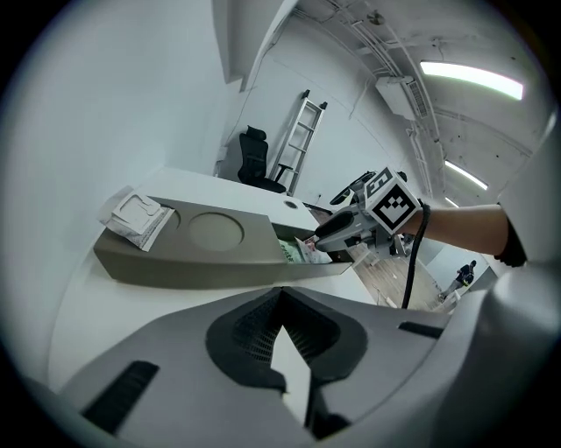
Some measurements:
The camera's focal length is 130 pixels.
closer: the spot at (340, 122) or the tray wall at (210, 262):
The tray wall at (210, 262)
direct distance the spot at (318, 221)–the tray wall at (210, 262):
2653 mm
spatial distance the spot at (240, 228) to the spot at (340, 122):
2848 mm
the spot at (198, 258) distance from lens:
130 mm
depth of the spot at (215, 232):
172 mm
the spot at (318, 221) camera distance:
2651 mm
